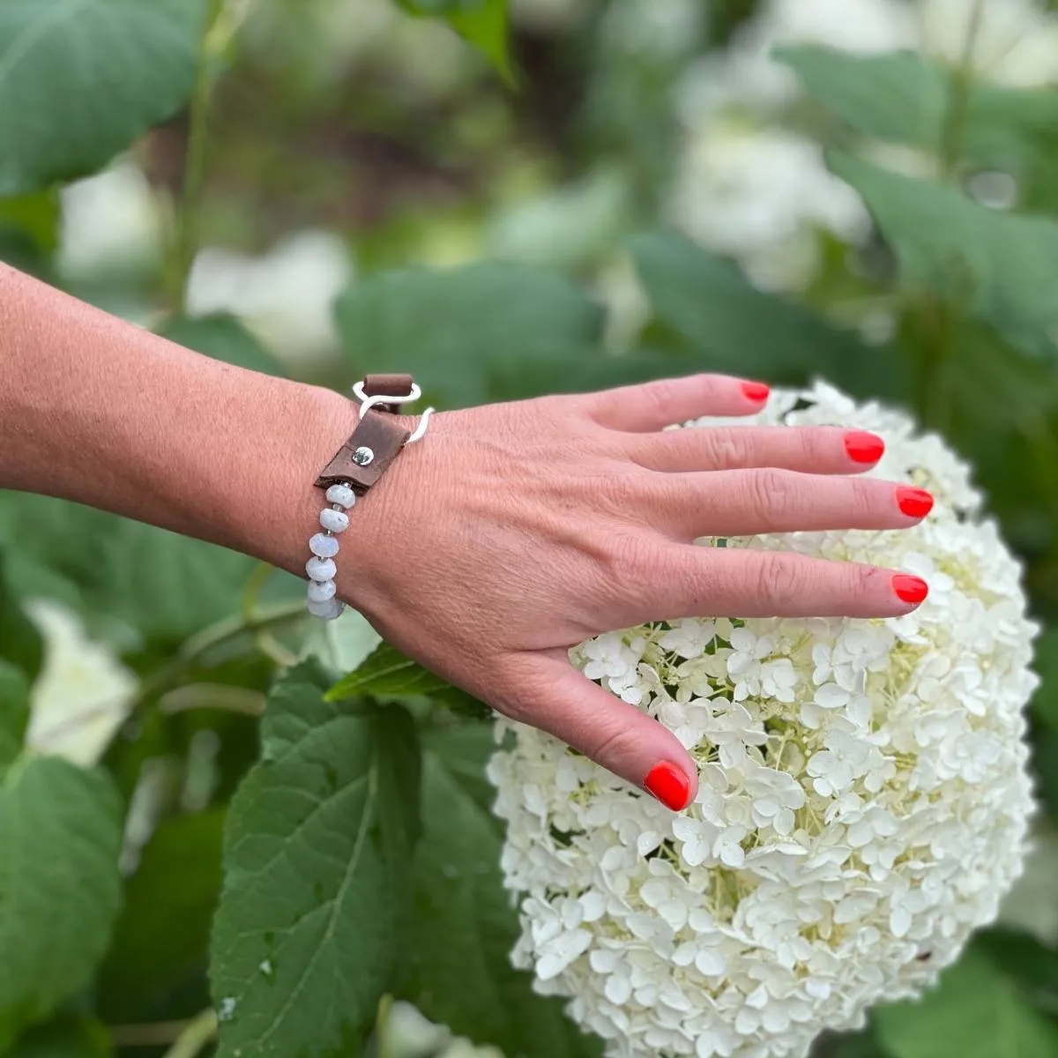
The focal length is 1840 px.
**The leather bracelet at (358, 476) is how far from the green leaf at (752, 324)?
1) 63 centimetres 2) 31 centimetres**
2)

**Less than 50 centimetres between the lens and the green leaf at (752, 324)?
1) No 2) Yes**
1)

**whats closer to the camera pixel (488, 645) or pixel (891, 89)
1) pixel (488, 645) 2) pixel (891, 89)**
1)

